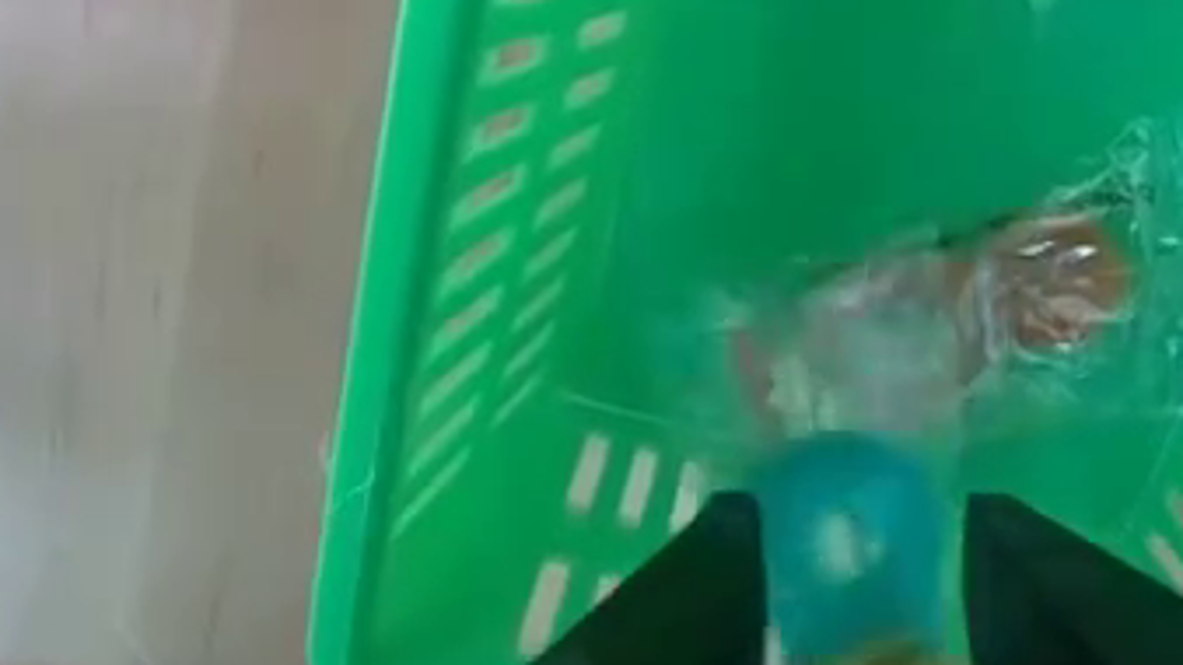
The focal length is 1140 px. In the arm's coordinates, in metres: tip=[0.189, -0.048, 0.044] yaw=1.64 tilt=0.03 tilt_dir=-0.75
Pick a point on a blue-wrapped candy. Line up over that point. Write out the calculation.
Blue-wrapped candy: pixel (855, 561)
Going straight down, the gripper lands at: (867, 541)
Gap right in the image ~ -0.001 m
Gap up in the image ~ 0.001 m
Image right, in the arm's axes = (cos(yaw), sin(yaw)) = (cos(1.64), sin(1.64)) = (-0.069, 0.998)
Image up, in the arm's axes = (-sin(yaw), cos(yaw)) = (-0.998, -0.069)
Move = gap right * image right + gap up * image up = -0.001 * (-0.069, 0.998) + 0.001 * (-0.998, -0.069) = (-0.001, -0.001) m
New position = tip + move = (0.189, -0.048) + (-0.001, -0.001) = (0.188, -0.049) m
Distance to move = sqrt((-0.001)**2 + (-0.001)**2) = 0.001 m
Lined up already (within 0.02 m)? 0.001 < 0.02, so yes
